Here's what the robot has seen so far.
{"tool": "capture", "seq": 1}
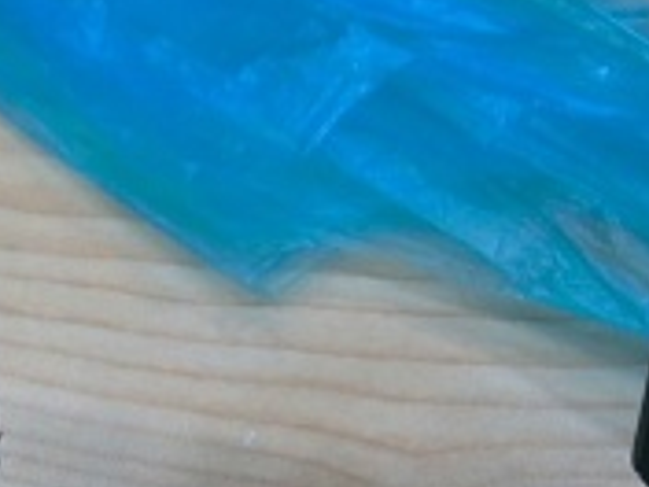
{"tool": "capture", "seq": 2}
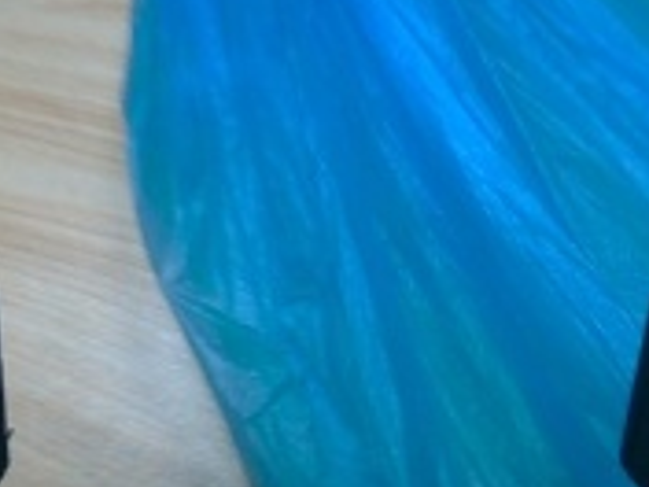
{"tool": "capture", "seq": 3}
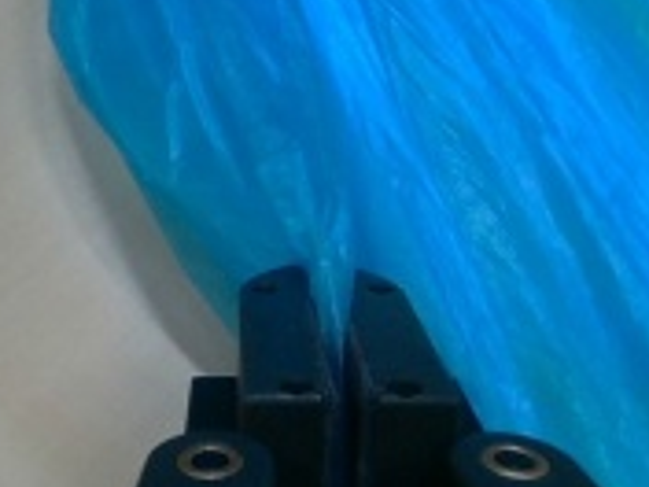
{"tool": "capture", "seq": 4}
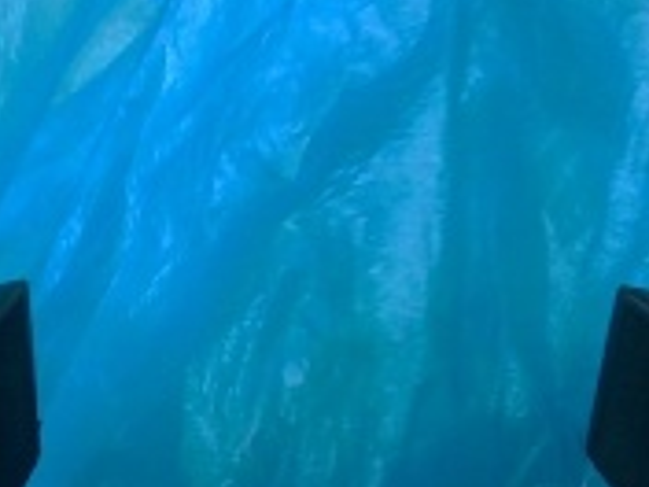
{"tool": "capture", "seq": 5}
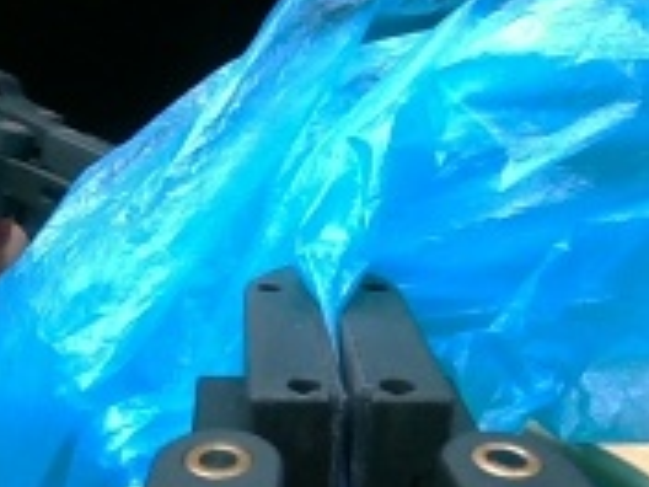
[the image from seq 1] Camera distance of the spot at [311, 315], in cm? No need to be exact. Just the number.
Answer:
15
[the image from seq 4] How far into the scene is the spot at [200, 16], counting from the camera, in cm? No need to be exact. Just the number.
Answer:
15
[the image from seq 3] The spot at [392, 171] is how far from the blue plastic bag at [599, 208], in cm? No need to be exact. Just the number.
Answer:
3
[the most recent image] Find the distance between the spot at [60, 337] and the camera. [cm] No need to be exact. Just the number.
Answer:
11
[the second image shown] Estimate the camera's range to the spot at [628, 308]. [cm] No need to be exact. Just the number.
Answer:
13
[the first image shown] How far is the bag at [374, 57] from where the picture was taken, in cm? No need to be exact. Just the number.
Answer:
21
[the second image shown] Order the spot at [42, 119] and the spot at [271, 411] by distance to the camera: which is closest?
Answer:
spot at [271, 411]
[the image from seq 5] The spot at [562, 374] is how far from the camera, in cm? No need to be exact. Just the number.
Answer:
13
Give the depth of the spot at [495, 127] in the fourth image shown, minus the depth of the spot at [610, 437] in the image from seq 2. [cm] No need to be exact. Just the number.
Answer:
2
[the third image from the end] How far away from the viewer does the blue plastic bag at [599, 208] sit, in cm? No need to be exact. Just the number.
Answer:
13
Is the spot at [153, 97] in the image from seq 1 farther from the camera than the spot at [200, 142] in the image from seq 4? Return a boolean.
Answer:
true
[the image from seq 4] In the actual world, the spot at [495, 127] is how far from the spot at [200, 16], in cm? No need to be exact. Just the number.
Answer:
6
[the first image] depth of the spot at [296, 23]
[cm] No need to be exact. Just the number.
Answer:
22
